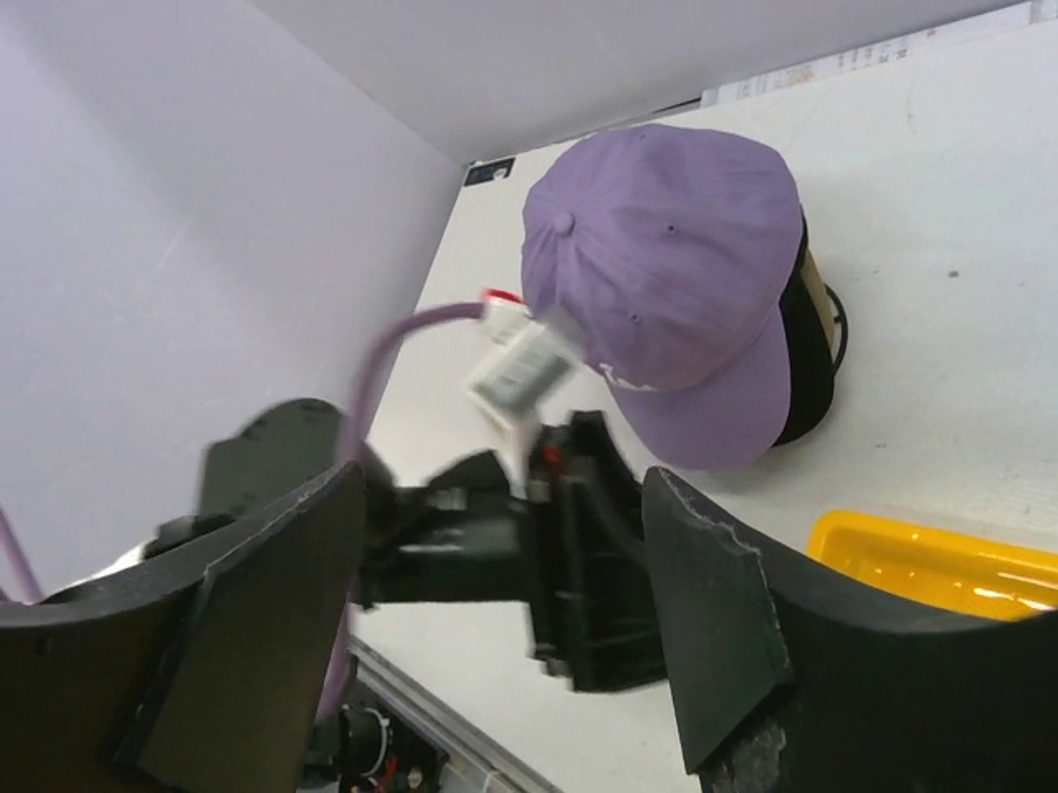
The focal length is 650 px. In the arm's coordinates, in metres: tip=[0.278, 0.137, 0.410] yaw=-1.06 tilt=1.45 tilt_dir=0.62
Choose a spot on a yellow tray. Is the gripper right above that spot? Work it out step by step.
Yellow tray: pixel (953, 570)
Spot straight below the gripper: (934, 665)
Gap right in the picture ≈ 0.028 m
Gap up in the picture ≈ 0.053 m
Picture right, in the arm's axes = (cos(yaw), sin(yaw)) = (cos(-1.06), sin(-1.06)) = (0.489, -0.872)
Picture up, in the arm's axes = (-sin(yaw), cos(yaw)) = (0.872, 0.489)
Move = gap right × picture right + gap up × picture up = 0.028 × (0.489, -0.872) + 0.053 × (0.872, 0.489) = (0.060, 0.002) m
Target = tip + move = (0.278, 0.137) + (0.060, 0.002) = (0.338, 0.139) m
Length of the move = √(0.060² + 0.002²) = 0.060 m
Lined up (within 0.02 m)? 0.060 ≥ 0.02, so no
